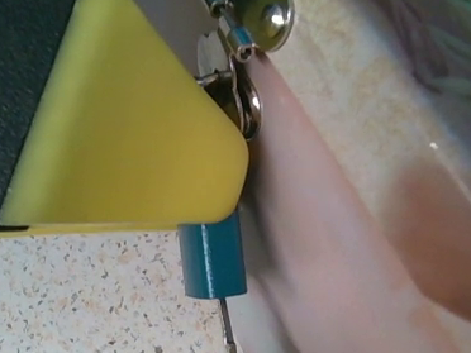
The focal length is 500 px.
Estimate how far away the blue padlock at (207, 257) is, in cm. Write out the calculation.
True size ~ 1.2 cm
Edges: (181, 261), (243, 253)
Size in pixels = sqrt((243 - 181)**2 + (261 - 253)**2) = 63 px
Depth = focal length * true size / size in pixels = 500 * 1.2 / 63 = 9.5 cm
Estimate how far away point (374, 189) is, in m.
0.065
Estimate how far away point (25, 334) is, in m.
0.236
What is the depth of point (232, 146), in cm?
8.1
